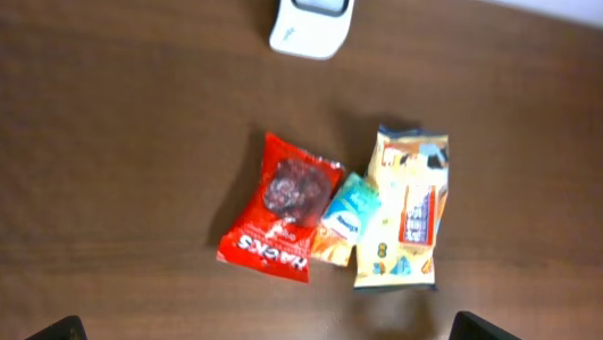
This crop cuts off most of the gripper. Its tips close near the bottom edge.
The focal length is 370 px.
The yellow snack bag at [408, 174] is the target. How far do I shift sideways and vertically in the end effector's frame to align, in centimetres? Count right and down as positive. 17.6, 10.2
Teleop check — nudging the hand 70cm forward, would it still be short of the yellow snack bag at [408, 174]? No.
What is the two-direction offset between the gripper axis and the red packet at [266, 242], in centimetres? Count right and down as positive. -0.6, 16.2
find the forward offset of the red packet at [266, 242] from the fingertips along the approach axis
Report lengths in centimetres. 30.4
